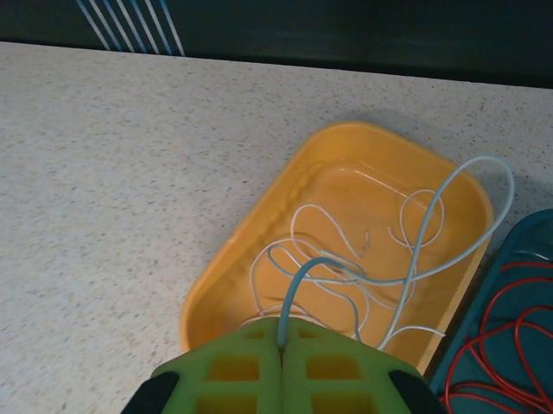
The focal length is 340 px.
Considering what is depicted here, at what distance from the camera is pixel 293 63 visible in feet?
1.371

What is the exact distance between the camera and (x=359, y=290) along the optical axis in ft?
0.987

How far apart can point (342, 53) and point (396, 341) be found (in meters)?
0.312

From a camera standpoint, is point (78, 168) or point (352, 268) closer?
point (352, 268)

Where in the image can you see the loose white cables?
(338, 230)

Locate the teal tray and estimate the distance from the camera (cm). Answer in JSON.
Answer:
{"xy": [532, 228], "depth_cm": 25.8}

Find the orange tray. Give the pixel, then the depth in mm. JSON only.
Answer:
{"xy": [224, 259], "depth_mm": 263}

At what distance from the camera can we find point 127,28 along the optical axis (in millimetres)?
419

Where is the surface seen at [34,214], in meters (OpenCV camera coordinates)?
(-0.266, 0.004, 0.365)

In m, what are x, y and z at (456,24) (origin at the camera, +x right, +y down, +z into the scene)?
(0.178, -0.185, 0.333)

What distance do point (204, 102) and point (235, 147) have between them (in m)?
0.078

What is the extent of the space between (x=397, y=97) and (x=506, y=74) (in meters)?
0.122

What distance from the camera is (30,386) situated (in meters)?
0.297

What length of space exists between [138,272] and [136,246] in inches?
1.10

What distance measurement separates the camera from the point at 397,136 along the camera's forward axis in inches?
11.25

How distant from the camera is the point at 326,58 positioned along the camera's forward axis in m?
0.401

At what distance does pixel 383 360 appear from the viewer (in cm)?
6.7

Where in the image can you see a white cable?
(293, 292)

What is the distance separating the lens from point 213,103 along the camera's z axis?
1.317 feet

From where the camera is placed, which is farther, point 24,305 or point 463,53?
point 463,53

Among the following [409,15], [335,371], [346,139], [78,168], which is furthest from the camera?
[78,168]
